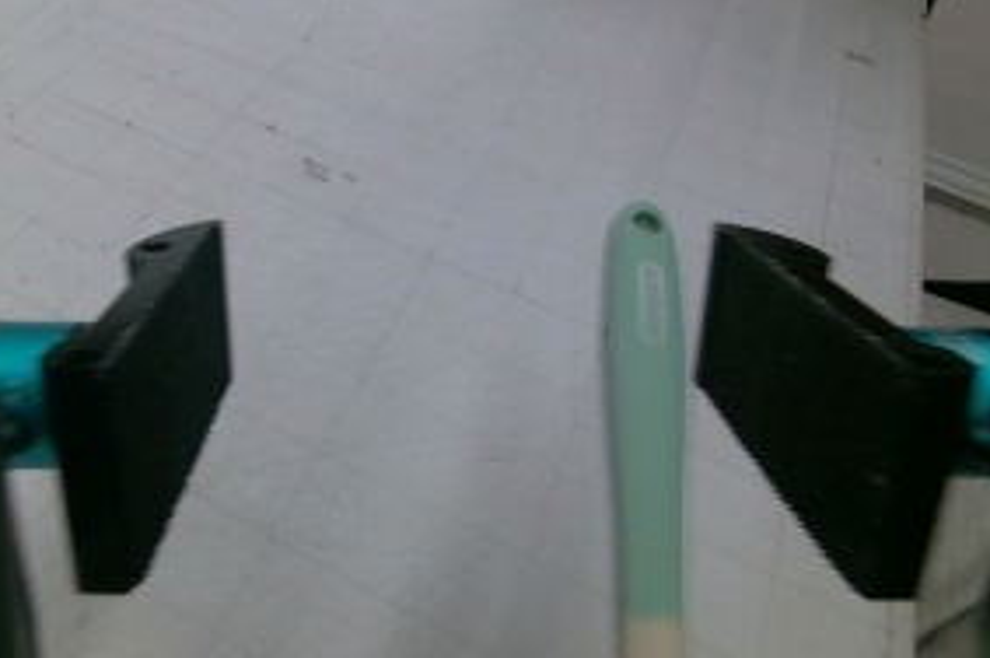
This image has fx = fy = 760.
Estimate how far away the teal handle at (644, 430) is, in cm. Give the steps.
Real size ≈ 1.7 cm
Opposite edges: (610, 430), (683, 430)
Size in pixels = 683 − 610 = 73 px
Distance from the camera = focal length × real size / size in pixels = 760 × 1.7 / 73 = 17.7 cm
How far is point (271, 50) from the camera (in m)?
0.244
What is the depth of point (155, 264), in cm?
8.6
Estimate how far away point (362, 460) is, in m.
0.165
